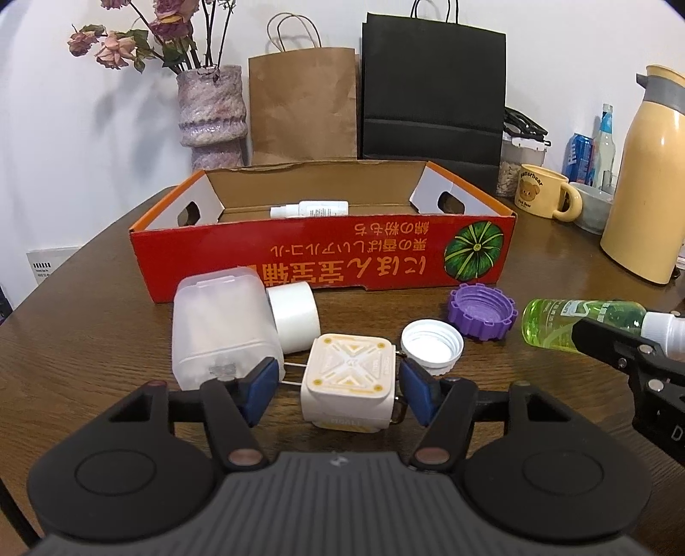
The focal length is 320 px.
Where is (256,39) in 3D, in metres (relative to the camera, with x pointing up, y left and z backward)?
(0.501, 0.172, -0.490)

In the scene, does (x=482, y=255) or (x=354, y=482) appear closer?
(x=354, y=482)

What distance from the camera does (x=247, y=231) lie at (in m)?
0.226

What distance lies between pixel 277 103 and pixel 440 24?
336mm

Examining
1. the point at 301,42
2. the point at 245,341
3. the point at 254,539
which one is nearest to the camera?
the point at 254,539

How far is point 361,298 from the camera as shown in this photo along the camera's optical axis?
0.870 feet

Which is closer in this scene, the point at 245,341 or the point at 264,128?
the point at 245,341

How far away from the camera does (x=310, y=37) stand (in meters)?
0.490

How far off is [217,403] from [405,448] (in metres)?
0.110

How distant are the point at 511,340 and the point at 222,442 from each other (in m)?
0.222

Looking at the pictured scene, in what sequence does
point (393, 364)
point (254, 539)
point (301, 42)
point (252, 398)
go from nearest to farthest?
point (254, 539) < point (252, 398) < point (393, 364) < point (301, 42)

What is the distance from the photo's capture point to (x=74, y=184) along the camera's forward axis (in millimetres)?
640

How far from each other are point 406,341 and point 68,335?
0.291m

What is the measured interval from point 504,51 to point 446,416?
0.610 m

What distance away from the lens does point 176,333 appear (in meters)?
0.169

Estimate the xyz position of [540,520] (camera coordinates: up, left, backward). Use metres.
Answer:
(-0.040, -0.034, -0.035)

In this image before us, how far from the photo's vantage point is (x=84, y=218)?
0.699 m

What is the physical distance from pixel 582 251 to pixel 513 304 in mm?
268

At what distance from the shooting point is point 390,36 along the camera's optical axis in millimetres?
412

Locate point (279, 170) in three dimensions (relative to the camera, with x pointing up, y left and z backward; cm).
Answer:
(16.1, 8.6, -42.4)

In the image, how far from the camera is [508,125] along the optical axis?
48.5 centimetres

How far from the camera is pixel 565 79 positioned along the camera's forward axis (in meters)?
0.489

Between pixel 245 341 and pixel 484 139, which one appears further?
pixel 484 139
